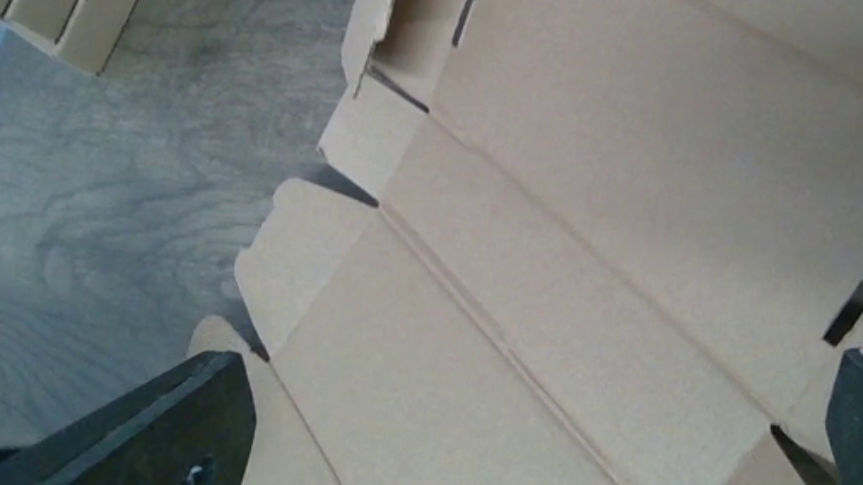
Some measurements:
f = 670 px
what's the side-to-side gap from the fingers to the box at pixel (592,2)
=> right 18 millimeters
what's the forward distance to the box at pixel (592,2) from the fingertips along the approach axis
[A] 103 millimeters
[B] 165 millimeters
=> B
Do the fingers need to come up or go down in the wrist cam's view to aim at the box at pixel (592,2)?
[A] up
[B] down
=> A
